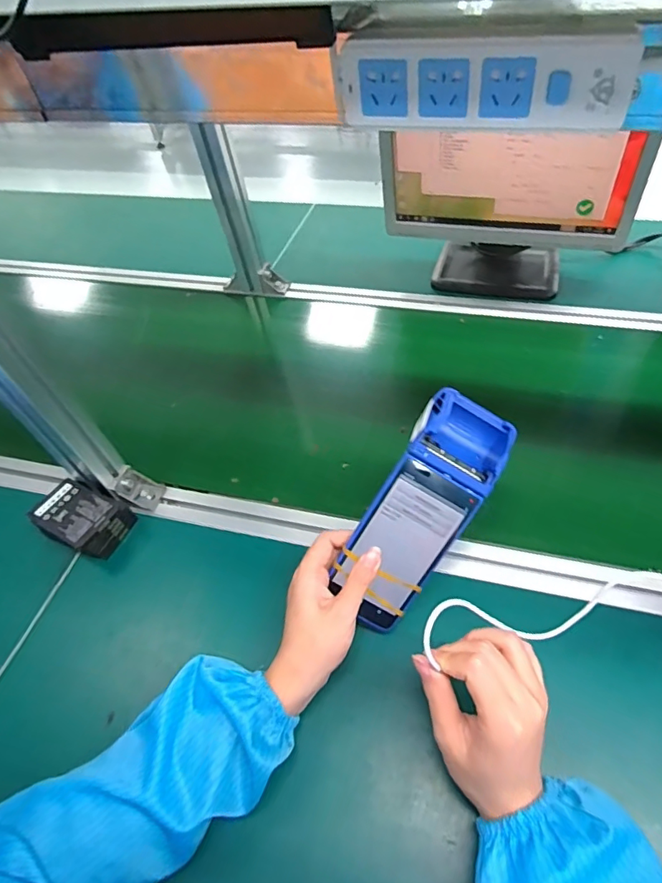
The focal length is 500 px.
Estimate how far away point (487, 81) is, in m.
0.33
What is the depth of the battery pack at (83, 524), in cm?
56.8
